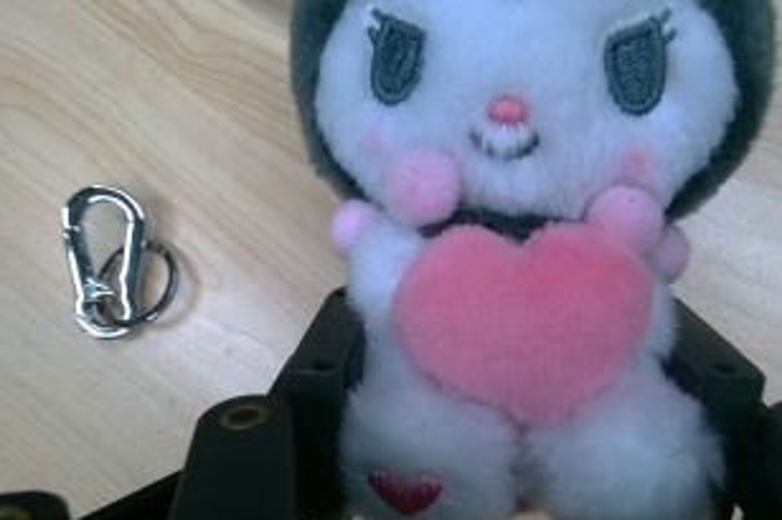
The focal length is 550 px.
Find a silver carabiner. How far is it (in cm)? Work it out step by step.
Location: (102, 323)
Opposite edges: (111, 188), (131, 329)
Size in the image = sqrt((131 - 111)^2 + (329 - 188)^2) = 142 px
Actual size ≈ 4.4 cm
Depth = focal length * actual size / size in the image = 550 * 4.4 / 142 = 17.0 cm
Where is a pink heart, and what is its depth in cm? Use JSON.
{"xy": [521, 318], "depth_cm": 6.5}
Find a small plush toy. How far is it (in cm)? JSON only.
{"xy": [521, 369], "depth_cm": 6.5}
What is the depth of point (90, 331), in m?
0.17
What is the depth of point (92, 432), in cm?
17.9
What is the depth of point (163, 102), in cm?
18.5
